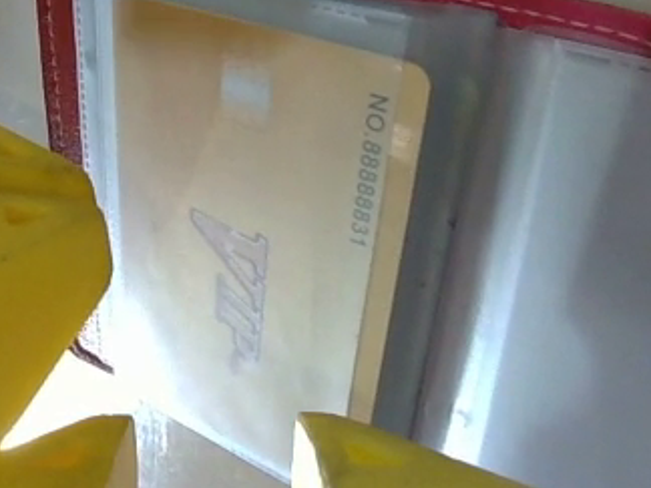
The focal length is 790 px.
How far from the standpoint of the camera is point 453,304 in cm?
12.1

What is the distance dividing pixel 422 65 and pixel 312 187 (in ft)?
0.088

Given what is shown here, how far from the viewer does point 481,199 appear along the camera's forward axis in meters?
0.111

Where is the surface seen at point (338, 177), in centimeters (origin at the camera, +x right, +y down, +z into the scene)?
(0.2, -1.0, 11.7)

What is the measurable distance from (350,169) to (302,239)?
0.016 metres

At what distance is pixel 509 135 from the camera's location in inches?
4.14

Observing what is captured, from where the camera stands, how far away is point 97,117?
5.53 inches

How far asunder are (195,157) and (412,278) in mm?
40

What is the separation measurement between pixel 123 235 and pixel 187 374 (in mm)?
31

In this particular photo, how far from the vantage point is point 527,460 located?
129 mm

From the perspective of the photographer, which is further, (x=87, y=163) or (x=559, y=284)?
(x=87, y=163)

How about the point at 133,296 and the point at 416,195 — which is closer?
the point at 416,195

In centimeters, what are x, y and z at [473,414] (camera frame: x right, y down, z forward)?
(2.2, 2.6, 13.1)

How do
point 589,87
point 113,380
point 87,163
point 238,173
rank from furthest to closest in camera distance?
point 113,380
point 87,163
point 238,173
point 589,87

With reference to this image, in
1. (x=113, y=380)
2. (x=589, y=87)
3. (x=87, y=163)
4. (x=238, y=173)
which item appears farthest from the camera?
(x=113, y=380)

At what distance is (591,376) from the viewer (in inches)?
4.62

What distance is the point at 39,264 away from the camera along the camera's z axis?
10.1cm

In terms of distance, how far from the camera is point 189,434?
18.7 centimetres

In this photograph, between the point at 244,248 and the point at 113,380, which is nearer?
the point at 244,248

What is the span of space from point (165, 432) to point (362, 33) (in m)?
0.121

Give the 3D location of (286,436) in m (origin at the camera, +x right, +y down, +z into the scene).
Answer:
(-0.008, 0.035, 0.149)

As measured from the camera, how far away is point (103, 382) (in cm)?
19.5
